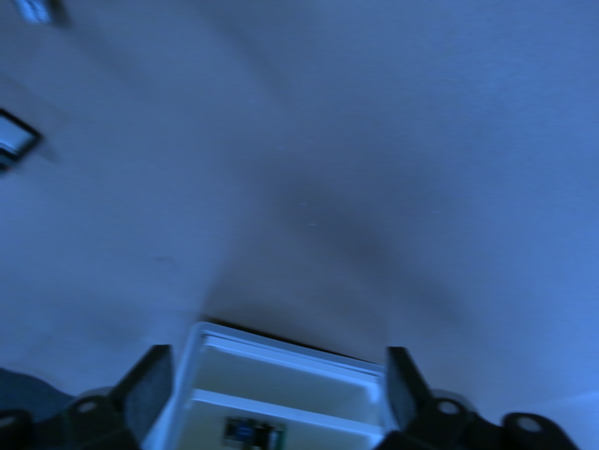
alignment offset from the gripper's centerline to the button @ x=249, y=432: Left: 5.5 cm; down: 21.0 cm
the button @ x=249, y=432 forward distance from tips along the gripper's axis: 25.9 cm
